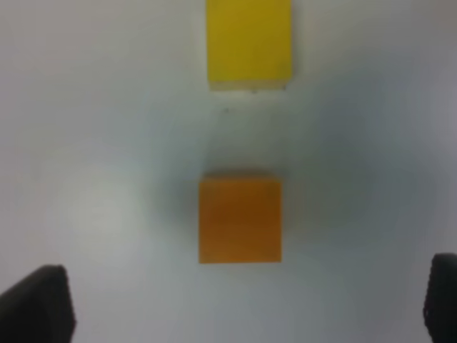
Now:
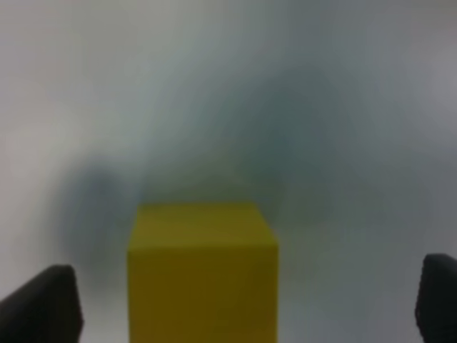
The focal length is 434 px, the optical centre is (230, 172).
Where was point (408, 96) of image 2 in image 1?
out of view
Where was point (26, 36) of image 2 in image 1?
out of view
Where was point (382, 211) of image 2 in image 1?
[358, 19]
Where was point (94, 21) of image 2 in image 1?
out of view
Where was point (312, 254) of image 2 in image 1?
[312, 49]
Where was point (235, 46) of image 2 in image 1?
out of view
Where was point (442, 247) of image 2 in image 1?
[404, 44]
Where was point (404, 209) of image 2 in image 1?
[374, 18]
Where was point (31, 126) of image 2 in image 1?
out of view
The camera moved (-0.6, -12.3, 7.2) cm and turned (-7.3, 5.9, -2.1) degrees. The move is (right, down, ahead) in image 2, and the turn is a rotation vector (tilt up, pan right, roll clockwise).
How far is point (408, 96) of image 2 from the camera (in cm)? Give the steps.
Same point in image 1: out of view, so can't triangulate
Depth ≈ 15.2 cm
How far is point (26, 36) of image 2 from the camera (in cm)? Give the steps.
Same point in image 1: out of view, so can't triangulate
Depth ≈ 13.2 cm
